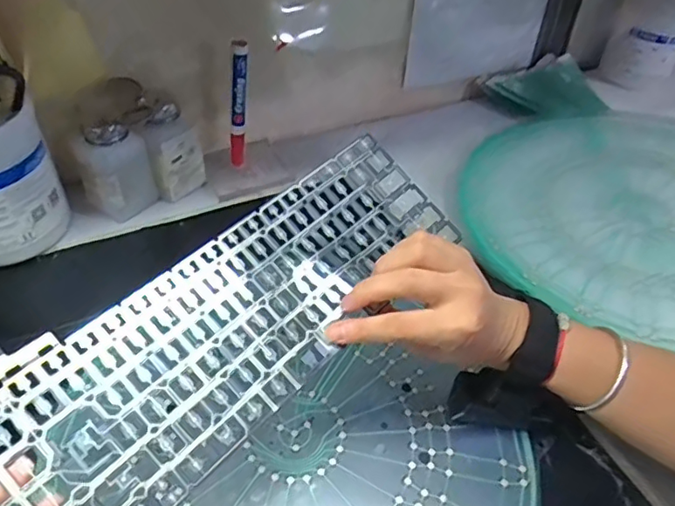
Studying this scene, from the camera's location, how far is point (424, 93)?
0.727 m

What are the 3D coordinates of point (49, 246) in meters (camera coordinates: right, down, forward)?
(-0.272, -0.006, 0.533)

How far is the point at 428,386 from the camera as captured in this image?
445 millimetres

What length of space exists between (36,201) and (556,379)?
45.0 centimetres

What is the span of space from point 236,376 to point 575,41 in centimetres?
70.1

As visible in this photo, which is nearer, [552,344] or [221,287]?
[221,287]

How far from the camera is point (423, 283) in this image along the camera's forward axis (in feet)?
1.109

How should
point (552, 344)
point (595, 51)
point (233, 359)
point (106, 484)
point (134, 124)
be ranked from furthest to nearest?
point (595, 51) → point (134, 124) → point (552, 344) → point (233, 359) → point (106, 484)

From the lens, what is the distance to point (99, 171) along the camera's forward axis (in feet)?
1.740

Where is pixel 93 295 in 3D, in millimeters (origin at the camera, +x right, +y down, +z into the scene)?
(-245, 43, 567)

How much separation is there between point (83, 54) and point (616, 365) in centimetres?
52.0

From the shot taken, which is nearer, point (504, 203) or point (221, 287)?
point (221, 287)

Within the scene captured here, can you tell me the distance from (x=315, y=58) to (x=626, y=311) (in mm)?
437

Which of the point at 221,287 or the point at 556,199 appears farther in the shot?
the point at 556,199

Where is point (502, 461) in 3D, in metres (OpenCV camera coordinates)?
(0.117, 0.149, 0.402)

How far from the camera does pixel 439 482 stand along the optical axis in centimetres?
38.8

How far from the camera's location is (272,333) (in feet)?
1.136

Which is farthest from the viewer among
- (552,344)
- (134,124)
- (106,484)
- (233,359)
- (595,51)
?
(595,51)

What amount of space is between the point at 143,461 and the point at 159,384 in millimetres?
41

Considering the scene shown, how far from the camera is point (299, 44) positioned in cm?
65.7

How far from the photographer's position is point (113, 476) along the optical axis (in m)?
0.288

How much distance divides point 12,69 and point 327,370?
343mm

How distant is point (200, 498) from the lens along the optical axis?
1.227 ft
